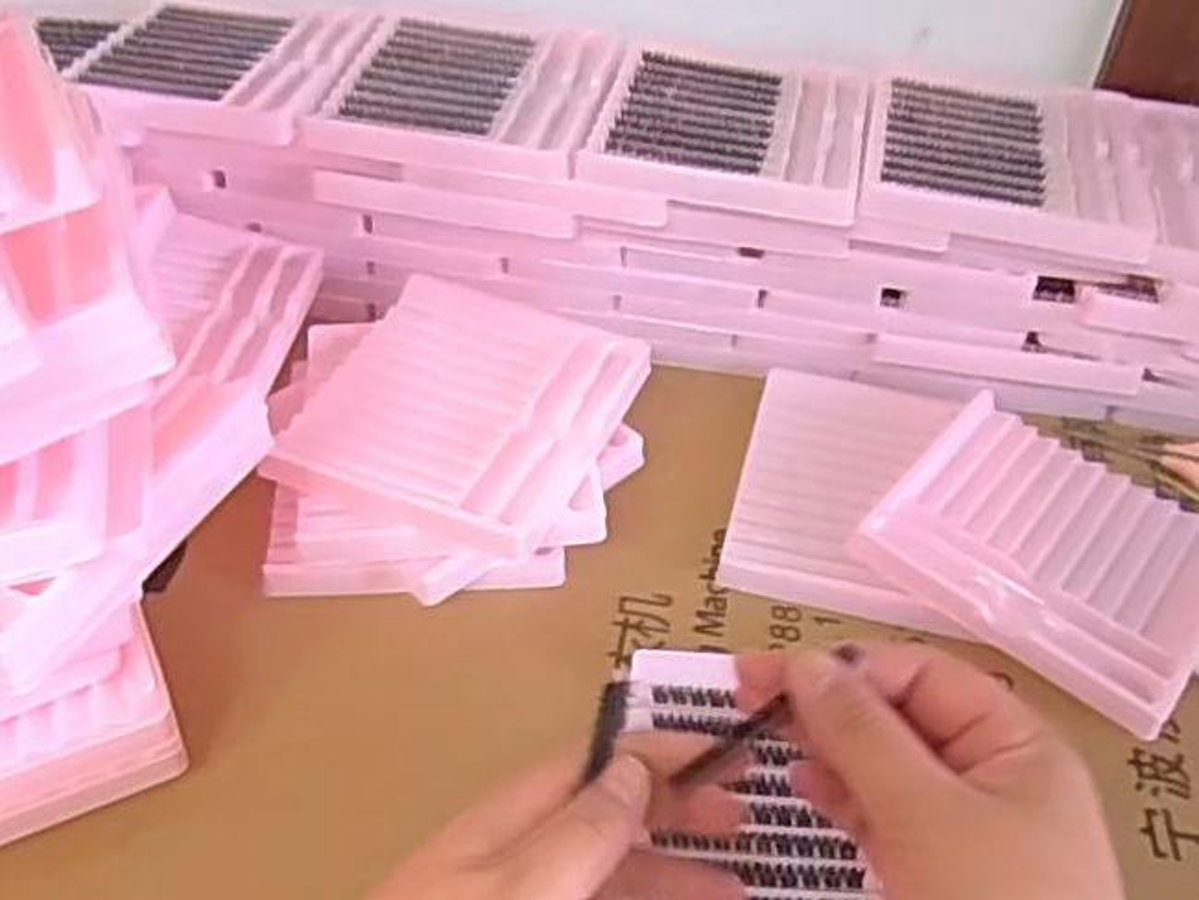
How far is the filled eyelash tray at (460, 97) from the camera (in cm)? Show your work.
Opposite edges: (305, 142), (619, 49)
True span ≈ 17.0 cm
Apparent span = √((619 - 305)² + (142 - 49)²) = 327 px
Focal length ≈ 1150 px
Depth = focal length × true span / apparent span = 1150 × 17.0 / 327 = 59.8 cm
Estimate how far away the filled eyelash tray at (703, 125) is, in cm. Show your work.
Opposite edges: (597, 120), (861, 157)
True span ≈ 13.7 cm
Apparent span = √((861 - 597)² + (157 - 120)²) = 267 px
Depth = focal length × true span / apparent span = 1150 × 13.7 / 267 = 59.0 cm
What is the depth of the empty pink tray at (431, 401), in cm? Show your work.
Opposite edges: (261, 472), (648, 349)
True span ≈ 18.8 cm
Apparent span = √((648 - 261)² + (472 - 349)²) = 406 px
Depth = focal length × true span / apparent span = 1150 × 18.8 / 406 = 53.3 cm
